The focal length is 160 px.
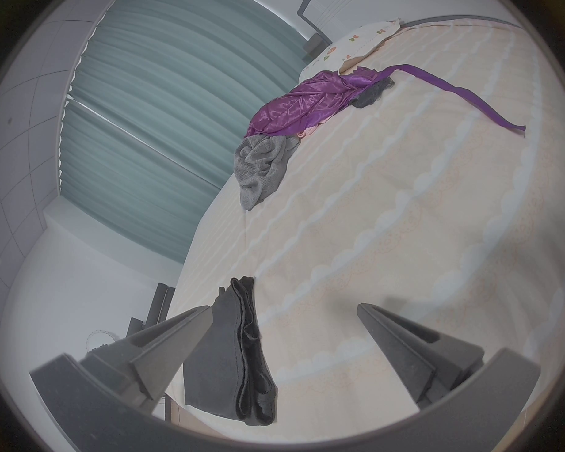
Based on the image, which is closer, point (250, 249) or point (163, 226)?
point (250, 249)

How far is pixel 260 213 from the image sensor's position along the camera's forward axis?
357mm

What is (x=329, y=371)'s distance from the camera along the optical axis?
0.100 m

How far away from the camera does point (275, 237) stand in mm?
263

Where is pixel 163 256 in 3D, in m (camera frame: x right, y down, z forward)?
(-1.978, 0.495, 2.232)

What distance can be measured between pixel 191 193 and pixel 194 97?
3.338 ft

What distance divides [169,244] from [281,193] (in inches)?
99.04

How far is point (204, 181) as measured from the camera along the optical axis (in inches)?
63.65

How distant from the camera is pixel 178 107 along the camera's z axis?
1080mm

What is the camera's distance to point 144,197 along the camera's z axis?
5.173 feet

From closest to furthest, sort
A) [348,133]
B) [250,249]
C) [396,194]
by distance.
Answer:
[396,194] < [348,133] < [250,249]

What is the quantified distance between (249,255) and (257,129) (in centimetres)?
32.4

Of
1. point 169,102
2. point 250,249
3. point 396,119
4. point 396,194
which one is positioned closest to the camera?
point 396,194

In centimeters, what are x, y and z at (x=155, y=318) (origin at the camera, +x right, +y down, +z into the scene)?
(-176.3, 127.5, 161.9)

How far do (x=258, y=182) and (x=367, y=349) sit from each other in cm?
34.1

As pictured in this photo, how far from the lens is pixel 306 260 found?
186 mm

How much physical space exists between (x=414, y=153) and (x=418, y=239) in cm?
9.8

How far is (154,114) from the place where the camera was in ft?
3.459

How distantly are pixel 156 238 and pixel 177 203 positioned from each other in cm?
81.4

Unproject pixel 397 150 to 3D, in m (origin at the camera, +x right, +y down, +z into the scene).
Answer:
(0.134, -0.088, 0.151)

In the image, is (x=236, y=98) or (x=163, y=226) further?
(x=163, y=226)

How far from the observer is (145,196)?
1581 millimetres

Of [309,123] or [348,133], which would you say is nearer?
[348,133]
